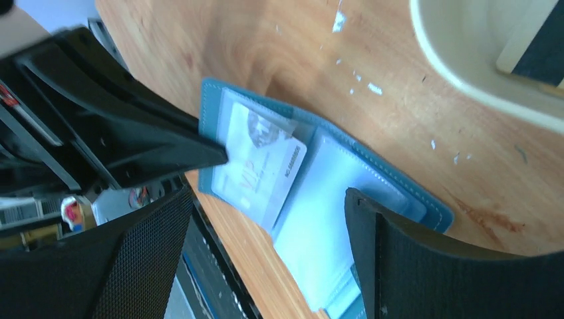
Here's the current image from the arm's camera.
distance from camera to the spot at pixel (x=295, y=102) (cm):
18.1
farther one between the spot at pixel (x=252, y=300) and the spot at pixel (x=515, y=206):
spot at pixel (x=252, y=300)
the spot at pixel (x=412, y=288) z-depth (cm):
7.4
